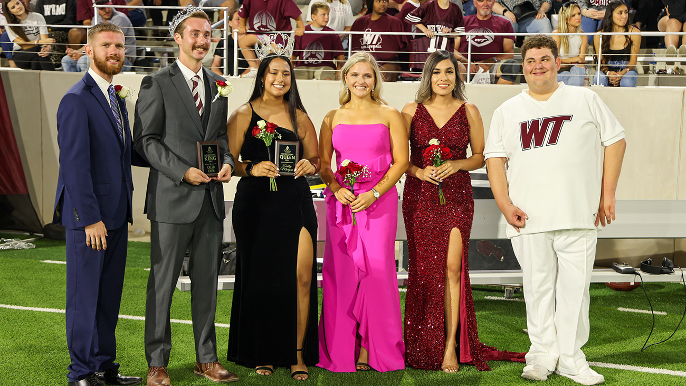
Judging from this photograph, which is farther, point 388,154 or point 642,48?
point 642,48

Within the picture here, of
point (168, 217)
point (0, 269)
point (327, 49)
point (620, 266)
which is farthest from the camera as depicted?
point (327, 49)

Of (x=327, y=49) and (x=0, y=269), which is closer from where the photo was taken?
(x=0, y=269)

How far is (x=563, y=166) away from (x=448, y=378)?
1.64 metres

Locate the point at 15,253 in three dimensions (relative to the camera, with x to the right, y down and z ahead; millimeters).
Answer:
(-4575, 846, 7926)

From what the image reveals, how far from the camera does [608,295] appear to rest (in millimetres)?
6348

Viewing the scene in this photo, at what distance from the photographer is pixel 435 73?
4055 millimetres

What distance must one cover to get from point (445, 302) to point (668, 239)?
5458 mm

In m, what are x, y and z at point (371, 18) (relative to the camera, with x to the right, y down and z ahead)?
(0.47, -2.85, 9.27)

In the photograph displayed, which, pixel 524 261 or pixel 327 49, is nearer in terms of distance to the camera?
pixel 524 261

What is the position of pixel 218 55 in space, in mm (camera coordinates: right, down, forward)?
(-2269, -2515, 10375)

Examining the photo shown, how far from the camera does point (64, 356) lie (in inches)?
167

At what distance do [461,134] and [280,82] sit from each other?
4.37 feet

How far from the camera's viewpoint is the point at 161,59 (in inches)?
388

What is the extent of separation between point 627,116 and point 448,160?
5.25m

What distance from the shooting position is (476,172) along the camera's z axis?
6.68 metres

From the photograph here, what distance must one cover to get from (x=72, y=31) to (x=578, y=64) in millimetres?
8347

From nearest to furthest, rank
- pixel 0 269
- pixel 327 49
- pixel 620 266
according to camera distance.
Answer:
1. pixel 620 266
2. pixel 0 269
3. pixel 327 49

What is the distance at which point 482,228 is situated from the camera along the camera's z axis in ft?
15.8

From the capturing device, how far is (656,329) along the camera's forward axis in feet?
16.8

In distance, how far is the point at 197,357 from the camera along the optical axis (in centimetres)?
387

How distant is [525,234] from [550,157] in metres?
0.57

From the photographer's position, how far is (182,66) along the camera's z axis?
3650mm
